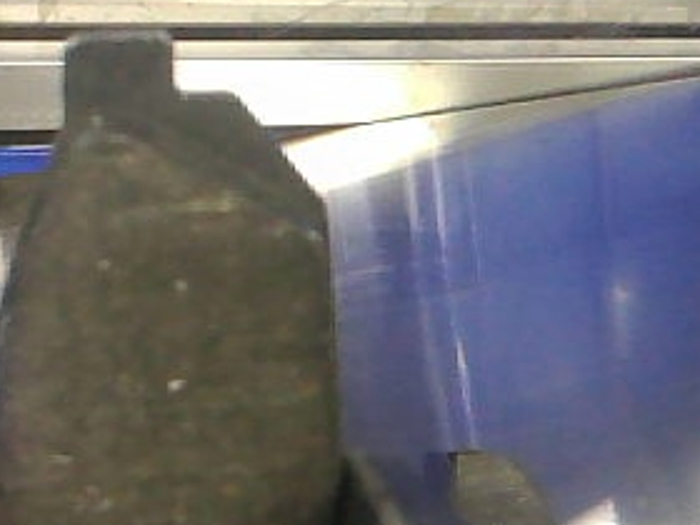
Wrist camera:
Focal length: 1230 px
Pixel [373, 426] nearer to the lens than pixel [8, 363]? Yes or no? No
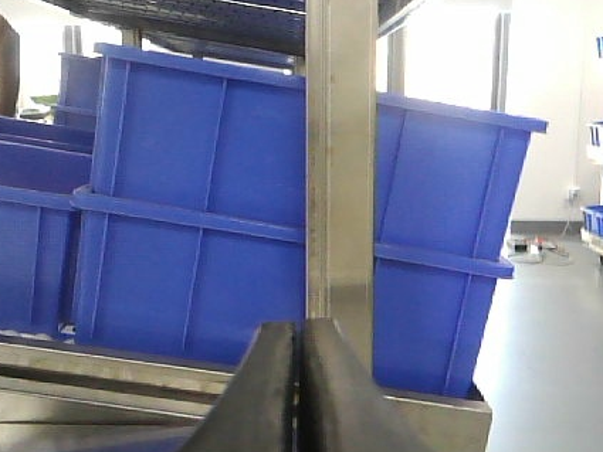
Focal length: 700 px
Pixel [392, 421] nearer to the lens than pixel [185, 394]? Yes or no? Yes
